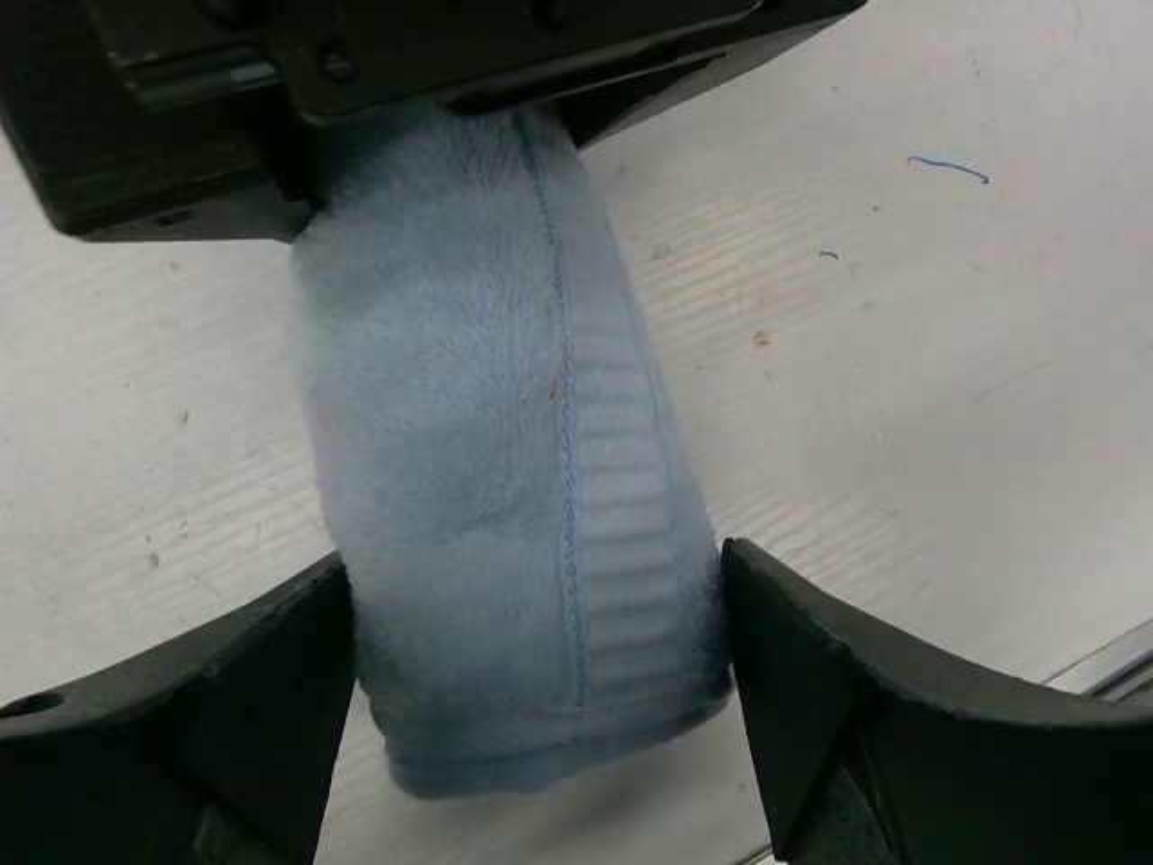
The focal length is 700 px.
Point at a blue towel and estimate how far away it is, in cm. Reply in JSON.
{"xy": [514, 509], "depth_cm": 11.3}
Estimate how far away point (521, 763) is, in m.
0.12
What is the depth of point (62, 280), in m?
0.18
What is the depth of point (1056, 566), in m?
0.19
